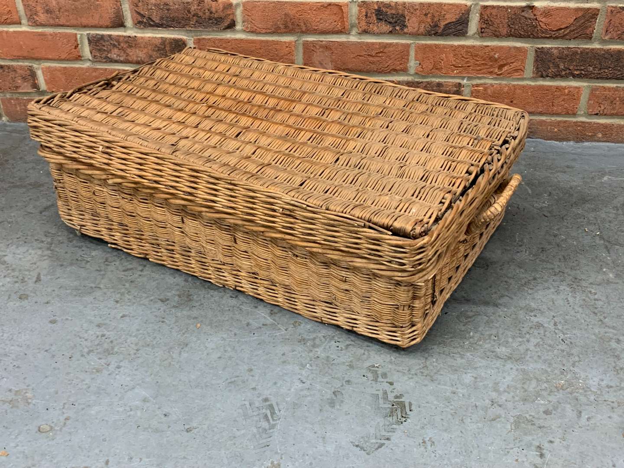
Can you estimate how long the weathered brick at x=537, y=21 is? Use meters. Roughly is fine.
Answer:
0.2 m
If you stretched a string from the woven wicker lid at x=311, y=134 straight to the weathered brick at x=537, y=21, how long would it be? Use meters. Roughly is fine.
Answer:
0.6 m
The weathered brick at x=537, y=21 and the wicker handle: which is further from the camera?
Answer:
the weathered brick
